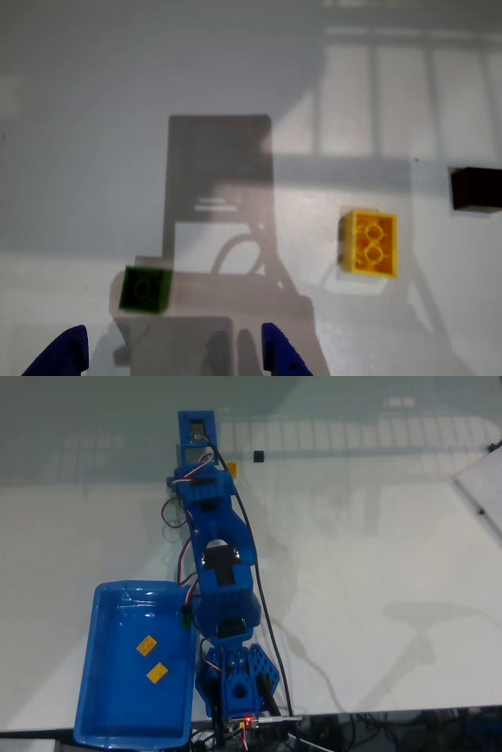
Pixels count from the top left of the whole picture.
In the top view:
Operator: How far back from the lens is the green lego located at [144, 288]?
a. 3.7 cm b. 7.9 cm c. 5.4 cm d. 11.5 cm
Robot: d. 11.5 cm
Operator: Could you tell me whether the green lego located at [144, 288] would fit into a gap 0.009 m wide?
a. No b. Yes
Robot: a. No
